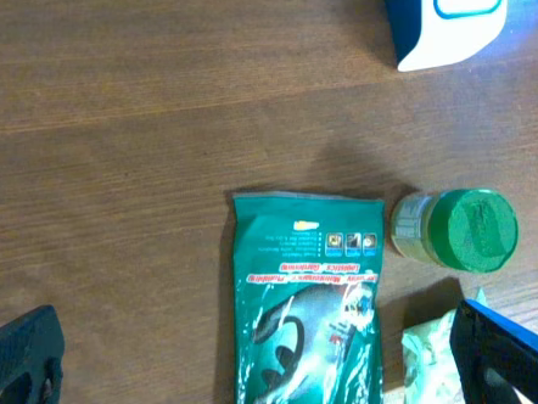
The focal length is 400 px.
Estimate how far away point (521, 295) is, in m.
0.411
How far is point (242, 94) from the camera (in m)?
0.355
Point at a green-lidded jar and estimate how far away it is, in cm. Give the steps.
Location: (454, 226)
Edge pixels: (454, 190), (454, 268)
Size in the image = 268 - 190 = 78 px
Actual size ≈ 6.1 cm
Distance = focal length × actual size / size in the image = 400 × 6.1 / 78 = 31.3 cm
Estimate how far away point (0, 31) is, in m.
0.311
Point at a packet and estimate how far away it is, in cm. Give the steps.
Location: (308, 241)
Edge pixels: (235, 298), (375, 298)
Size in the image = 375 - 235 = 140 px
Actual size ≈ 12.5 cm
Distance = focal length × actual size / size in the image = 400 × 12.5 / 140 = 35.7 cm
